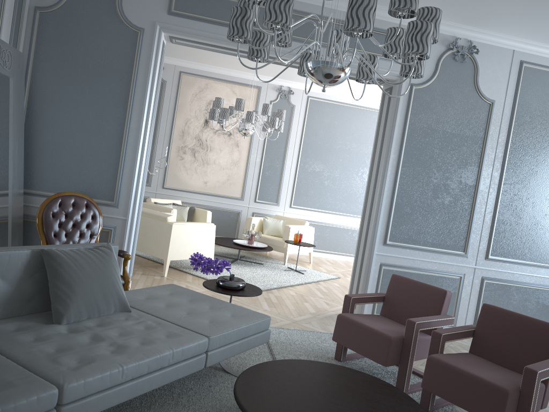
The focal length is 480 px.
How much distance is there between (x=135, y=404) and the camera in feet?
7.39

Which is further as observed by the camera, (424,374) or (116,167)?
(116,167)

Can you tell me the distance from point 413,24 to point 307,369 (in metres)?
1.71

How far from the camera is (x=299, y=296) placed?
4942 millimetres

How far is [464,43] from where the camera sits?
421 cm

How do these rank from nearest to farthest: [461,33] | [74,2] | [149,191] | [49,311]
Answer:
1. [49,311]
2. [74,2]
3. [461,33]
4. [149,191]

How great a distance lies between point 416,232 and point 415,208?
21 centimetres

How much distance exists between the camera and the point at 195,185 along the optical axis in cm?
752

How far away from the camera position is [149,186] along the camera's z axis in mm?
7400

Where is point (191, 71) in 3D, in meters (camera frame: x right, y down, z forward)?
(-1.29, -1.97, 7.39)

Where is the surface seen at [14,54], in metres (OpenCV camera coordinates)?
(-1.84, -1.01, 3.36)

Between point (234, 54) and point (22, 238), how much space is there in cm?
227

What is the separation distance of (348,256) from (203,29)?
16.7 feet

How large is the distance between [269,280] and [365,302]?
2.25m

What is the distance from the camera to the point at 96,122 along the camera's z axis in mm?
3763

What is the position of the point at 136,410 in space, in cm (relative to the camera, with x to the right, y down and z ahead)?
(-64, 98, 220)

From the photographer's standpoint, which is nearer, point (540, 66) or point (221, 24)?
point (221, 24)

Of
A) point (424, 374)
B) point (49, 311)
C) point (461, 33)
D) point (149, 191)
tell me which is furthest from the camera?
point (149, 191)

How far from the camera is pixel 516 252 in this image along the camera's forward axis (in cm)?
443

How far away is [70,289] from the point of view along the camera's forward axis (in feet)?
7.17

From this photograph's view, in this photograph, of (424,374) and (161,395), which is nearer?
(161,395)

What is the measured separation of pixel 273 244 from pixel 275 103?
236cm

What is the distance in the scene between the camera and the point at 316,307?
4.64 m
